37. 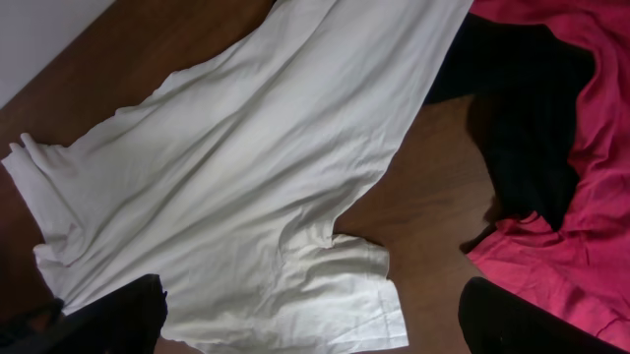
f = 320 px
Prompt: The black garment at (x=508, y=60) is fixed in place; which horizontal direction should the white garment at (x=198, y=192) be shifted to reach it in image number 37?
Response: right

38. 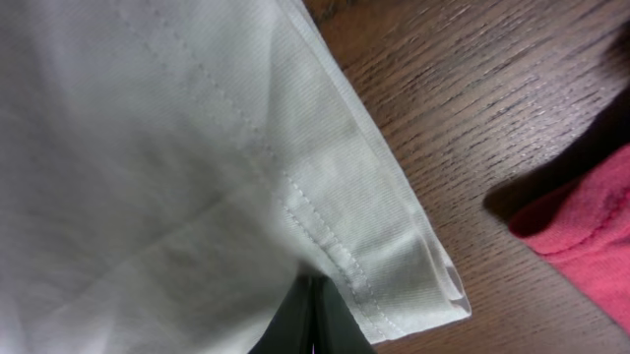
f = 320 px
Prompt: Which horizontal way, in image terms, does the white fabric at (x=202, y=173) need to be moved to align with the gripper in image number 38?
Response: right

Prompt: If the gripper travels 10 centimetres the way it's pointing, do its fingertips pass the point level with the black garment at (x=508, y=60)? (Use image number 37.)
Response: no

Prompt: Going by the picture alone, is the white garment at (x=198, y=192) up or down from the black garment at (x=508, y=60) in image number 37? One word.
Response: down

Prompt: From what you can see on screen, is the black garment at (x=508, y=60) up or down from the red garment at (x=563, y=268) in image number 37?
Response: up

